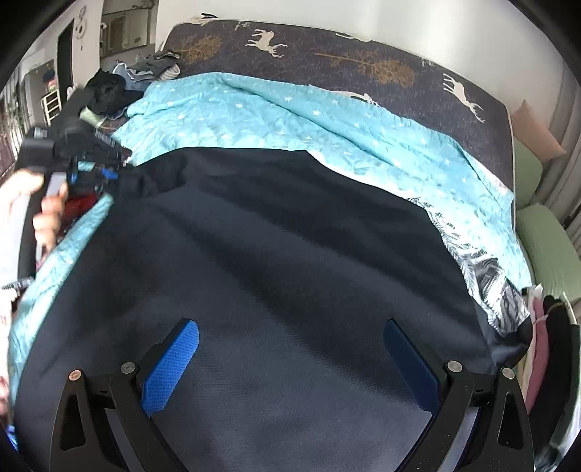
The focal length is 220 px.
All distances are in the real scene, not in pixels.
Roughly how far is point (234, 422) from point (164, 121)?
0.73 metres

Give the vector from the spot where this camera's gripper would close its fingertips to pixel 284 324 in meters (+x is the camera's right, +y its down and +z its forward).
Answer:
(-0.005, 0.020, 0.035)

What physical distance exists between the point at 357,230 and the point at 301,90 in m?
0.63

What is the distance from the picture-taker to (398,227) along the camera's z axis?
26.7 cm

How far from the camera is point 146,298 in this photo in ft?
0.51

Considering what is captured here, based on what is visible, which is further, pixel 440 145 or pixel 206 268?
pixel 440 145

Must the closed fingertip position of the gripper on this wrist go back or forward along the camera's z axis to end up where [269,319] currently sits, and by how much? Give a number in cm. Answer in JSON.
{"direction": "forward", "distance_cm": 3.6}

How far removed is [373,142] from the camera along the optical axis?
564 millimetres

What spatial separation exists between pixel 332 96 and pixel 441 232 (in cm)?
56.8

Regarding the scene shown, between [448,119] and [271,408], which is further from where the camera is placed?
[448,119]

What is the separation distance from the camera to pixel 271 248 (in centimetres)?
20.4

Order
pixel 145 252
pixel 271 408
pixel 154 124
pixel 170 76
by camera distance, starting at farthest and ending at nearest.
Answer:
pixel 170 76, pixel 154 124, pixel 145 252, pixel 271 408

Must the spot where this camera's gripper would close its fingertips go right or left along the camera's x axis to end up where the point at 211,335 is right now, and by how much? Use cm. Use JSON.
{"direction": "left", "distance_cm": 6.0}

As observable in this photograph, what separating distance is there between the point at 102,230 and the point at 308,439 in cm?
28.4

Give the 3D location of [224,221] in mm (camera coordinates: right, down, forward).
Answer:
(-65, -29, 214)

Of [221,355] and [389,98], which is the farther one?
[389,98]

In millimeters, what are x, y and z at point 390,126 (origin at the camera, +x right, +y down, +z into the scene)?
(306, -381, 560)

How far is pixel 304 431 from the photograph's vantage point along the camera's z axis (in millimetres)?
118

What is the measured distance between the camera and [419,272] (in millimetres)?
223

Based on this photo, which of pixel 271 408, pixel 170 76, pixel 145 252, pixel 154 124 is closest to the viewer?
pixel 271 408

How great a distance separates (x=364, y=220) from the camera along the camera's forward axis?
25.8 cm

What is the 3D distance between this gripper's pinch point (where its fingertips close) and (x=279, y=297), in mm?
49

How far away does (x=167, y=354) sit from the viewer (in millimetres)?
73

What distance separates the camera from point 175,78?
0.75 m

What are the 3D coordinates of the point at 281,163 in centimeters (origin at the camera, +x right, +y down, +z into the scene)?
(-1.3, -12.5, 30.5)

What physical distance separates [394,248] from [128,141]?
74.7 centimetres
